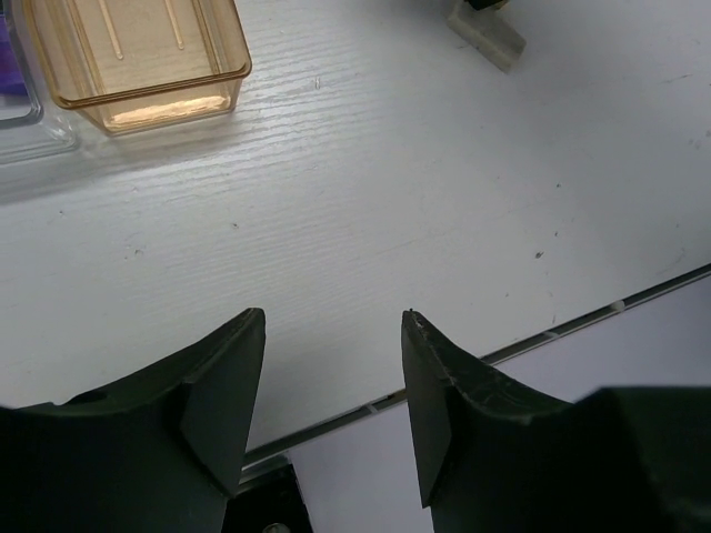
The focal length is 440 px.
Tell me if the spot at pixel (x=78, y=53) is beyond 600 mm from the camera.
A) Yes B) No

B

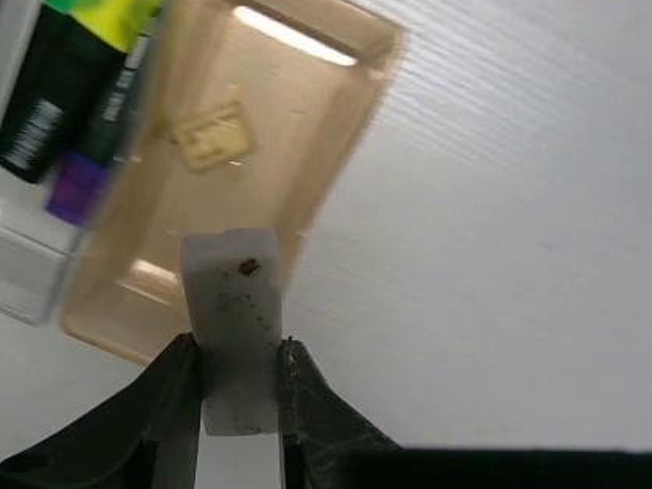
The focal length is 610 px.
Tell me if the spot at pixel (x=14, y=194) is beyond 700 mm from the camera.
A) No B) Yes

A

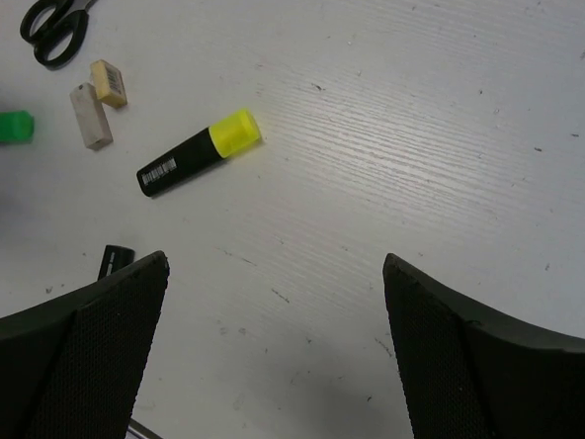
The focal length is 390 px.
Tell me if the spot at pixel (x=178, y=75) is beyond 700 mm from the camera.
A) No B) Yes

A

